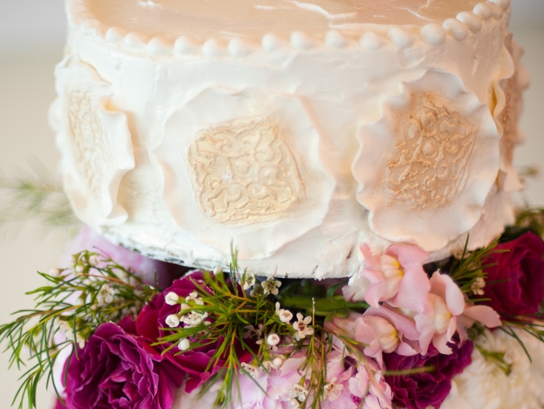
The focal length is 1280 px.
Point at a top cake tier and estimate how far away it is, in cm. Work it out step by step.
Pixel: (289, 112)
Endpoints: (52, 112), (515, 115)
Size in the image = √((515 − 52)² + (115 − 112)²) = 463 px
Actual size ≈ 19.6 cm
Distance = focal length × actual size ÷ size in the image = 1280 × 19.6 ÷ 463 = 54.2 cm
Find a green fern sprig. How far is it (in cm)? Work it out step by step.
Pixel: (64, 318)
Endpoints: (8, 364), (123, 267)
Size in the image = √((123 − 8)² + (364 − 267)²) = 150 px
Actual size ≈ 6.8 cm
Distance = focal length × actual size ÷ size in the image = 1280 × 6.8 ÷ 150 = 58.0 cm
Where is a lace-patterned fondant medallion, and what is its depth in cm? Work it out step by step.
Pixel: (426, 161)
Endpoints: (409, 241), (447, 72)
Size in the image = √((447 − 409)² + (241 − 72)²) = 173 px
Actual size ≈ 7.3 cm
Distance = focal length × actual size ÷ size in the image = 1280 × 7.3 ÷ 173 = 54.0 cm
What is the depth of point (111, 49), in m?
0.548
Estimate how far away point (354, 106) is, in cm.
52.7
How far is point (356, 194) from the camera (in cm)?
52.8
